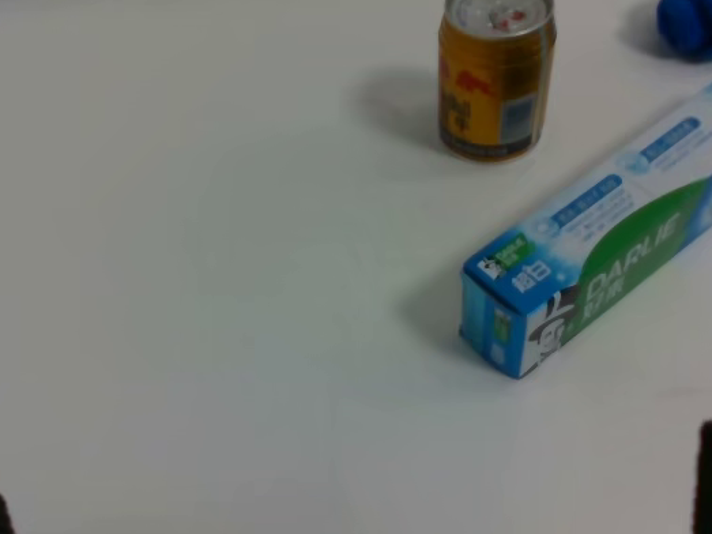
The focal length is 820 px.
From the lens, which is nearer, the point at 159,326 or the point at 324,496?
the point at 324,496

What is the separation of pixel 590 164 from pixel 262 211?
20.1 cm

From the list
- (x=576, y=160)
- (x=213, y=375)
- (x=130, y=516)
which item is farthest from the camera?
(x=576, y=160)

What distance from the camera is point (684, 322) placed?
0.43 metres

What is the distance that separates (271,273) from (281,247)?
20 mm

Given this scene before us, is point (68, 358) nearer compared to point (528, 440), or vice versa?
point (528, 440)

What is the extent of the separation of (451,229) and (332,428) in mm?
142

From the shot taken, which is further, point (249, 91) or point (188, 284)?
point (249, 91)

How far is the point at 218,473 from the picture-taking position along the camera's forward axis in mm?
397

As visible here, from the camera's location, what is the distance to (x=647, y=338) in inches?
16.86

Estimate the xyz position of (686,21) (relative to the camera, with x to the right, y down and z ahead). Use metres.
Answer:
(0.206, -0.153, 0.523)

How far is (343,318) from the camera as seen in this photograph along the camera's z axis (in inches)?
17.66

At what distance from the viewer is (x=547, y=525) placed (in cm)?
37.3

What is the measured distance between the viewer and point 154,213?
0.51m

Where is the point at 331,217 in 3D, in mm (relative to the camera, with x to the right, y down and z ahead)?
(-15, -30, 494)

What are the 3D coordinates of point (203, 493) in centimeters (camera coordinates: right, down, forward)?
(-7.2, 10.8, 39.2)

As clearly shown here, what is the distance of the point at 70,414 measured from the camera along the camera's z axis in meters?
0.42

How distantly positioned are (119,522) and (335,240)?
19.3cm

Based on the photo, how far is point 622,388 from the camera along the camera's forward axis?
41.2 centimetres

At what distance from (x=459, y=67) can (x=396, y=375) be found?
17.6 centimetres

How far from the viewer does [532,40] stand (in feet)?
1.46

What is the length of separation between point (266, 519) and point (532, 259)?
17.4 centimetres

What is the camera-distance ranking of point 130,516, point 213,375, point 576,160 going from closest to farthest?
point 130,516
point 213,375
point 576,160
